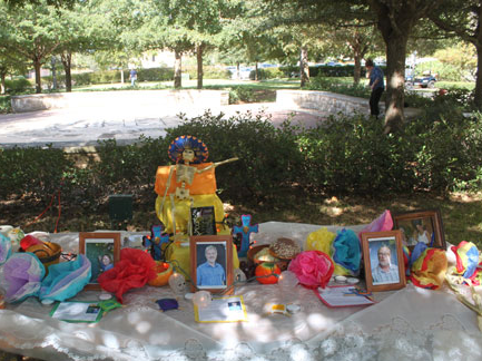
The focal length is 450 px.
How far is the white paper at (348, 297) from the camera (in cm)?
251.0
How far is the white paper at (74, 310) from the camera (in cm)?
239.6
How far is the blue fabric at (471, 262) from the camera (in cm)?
261.9
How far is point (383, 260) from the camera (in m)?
2.65
